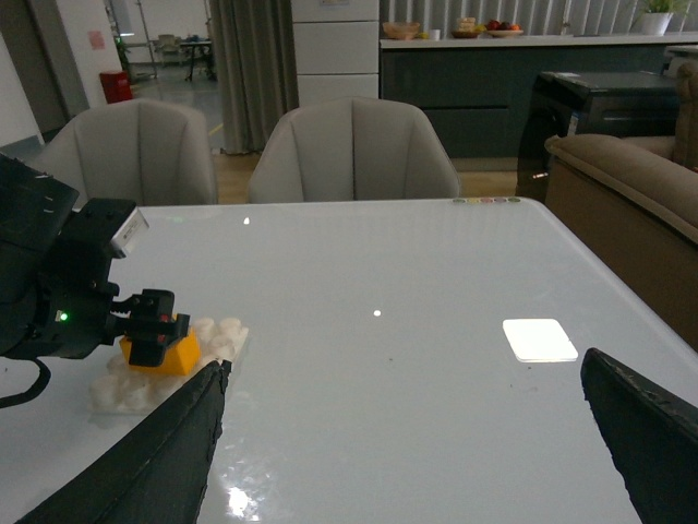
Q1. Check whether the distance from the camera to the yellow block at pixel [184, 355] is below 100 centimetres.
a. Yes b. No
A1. a

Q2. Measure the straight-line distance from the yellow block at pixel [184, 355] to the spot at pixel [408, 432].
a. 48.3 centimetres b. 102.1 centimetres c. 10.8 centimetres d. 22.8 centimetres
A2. d

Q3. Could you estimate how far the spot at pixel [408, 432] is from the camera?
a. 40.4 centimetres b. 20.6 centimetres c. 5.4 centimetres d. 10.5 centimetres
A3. a

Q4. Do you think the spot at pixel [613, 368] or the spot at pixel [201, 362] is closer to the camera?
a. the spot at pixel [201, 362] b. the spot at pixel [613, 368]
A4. b

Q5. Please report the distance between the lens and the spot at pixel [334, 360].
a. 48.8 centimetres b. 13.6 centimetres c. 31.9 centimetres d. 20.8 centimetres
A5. a

